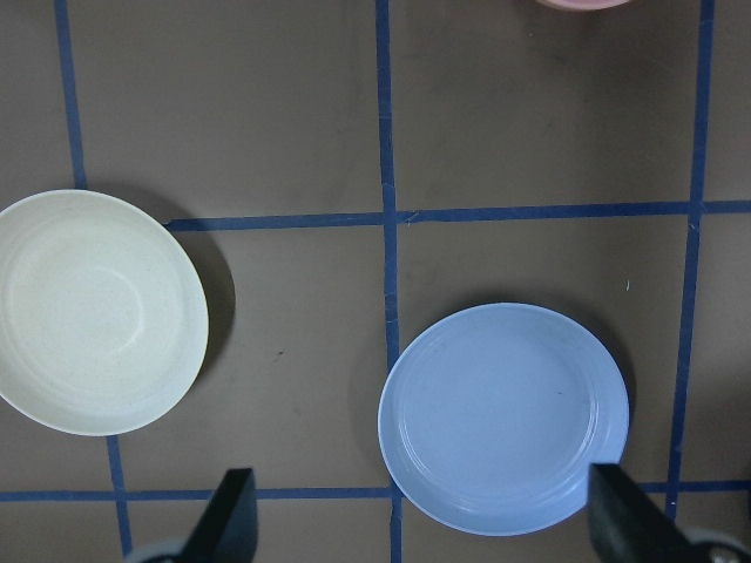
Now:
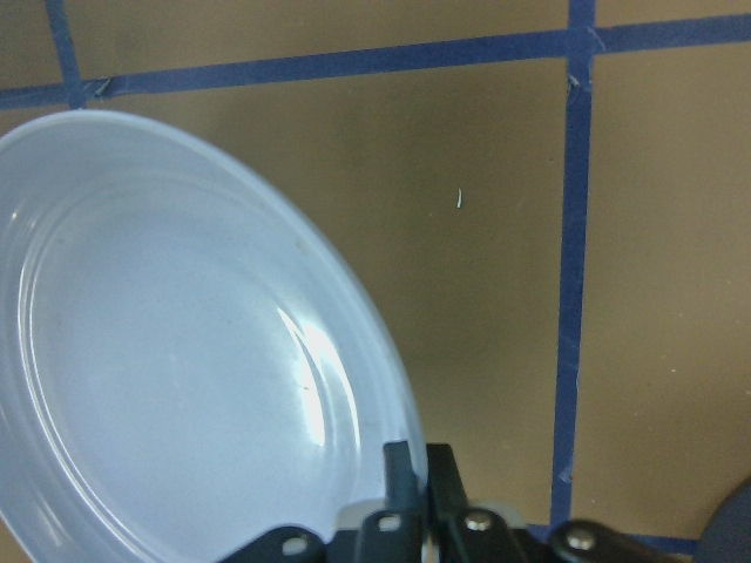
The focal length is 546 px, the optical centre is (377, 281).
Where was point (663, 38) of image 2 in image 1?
[734, 208]
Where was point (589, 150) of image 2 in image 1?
[698, 261]
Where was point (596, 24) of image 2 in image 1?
[703, 199]
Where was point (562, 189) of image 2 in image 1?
[683, 281]
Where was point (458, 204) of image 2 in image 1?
[627, 288]
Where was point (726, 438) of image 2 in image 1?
out of view
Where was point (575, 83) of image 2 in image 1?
[692, 227]
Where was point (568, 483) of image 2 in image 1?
[679, 453]
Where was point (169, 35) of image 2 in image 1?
[463, 189]
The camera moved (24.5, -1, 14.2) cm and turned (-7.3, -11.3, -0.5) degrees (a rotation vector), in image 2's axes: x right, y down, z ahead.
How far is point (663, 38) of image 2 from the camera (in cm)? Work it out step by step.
Match in image 1: (734, 208)
Lens distortion: small
Corrected for the turn = (734, 208) rotated by (7.3, 11.3, 0.5) degrees = (929, 120)
Parallax in x = 929 - 663 = 266 px
Pixels from centre = 929 - 377 = 552 px
Depth = (focal length * move right - pixels from centre * move ahead) / parallax = (546 * 24.5 - 552 * 14.2) / 266 = (13377 - 7838.4) / 266 = 5538.6 / 266 = 20.8 cm
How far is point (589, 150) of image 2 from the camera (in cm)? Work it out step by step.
Match in image 1: (698, 261)
Lens distortion: small
Corrected for the turn = (698, 261) rotated by (7.3, 11.3, 0.5) degrees = (871, 185)
Parallax in x = 871 - 589 = 282 px
Pixels from centre = 871 - 377 = 494 px
Depth = (focal length * move right - pixels from centre * move ahead) / parallax = (546 * 24.5 - 494 * 14.2) / 282 = (13377 - 7014.8) / 282 = 6362.2 / 282 = 22.6 cm
